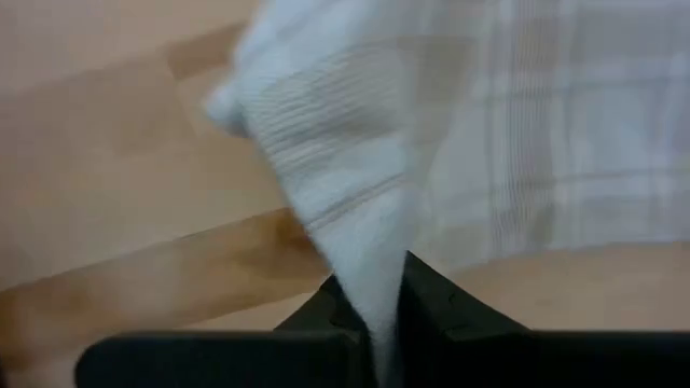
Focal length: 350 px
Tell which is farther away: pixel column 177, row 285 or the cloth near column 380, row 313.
Pixel column 177, row 285, I'd say.
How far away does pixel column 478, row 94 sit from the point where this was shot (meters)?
Estimated at 0.158 m.
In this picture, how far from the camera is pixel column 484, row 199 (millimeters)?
Approximately 164 mm.
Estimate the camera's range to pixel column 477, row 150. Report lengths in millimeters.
Somewhere near 160 mm.
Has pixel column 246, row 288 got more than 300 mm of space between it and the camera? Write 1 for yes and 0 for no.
0
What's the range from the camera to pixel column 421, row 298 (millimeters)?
Depth: 70 mm.
